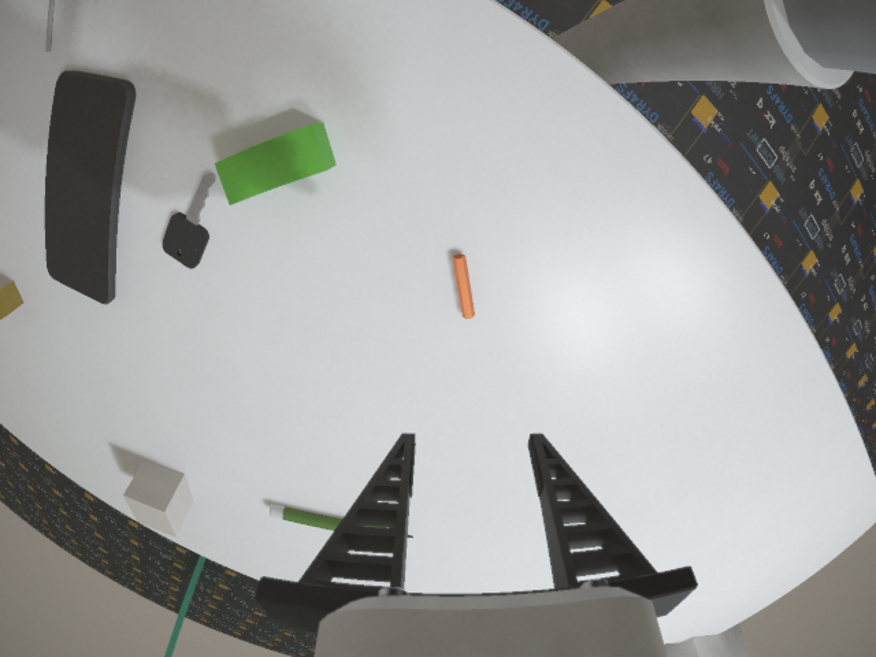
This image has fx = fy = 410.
Straight-line distance, gripper fingertips to the cube located at [10, 300] in mm? A rough figure will do. Leave out the unit.
365

lateral delta fingertips to the marker
(in mm) A rough figure will do. Leave out the unit. Positive means right.
-119

If the gripper were to line up with the key, would it shift left or right?
left

Side offset from my fingertips to the block located at [159, 497] in mm? A rough figure will do. Leave out the unit. Count right as positive.
-246

how far the phone from gripper fingers
(in mm) A rough figure will do. Leave out the unit.
248

Would a 60 mm advance of the TCP along its approach vector fall short of the driver bit located at [463, 285]? Answer yes or no.
yes

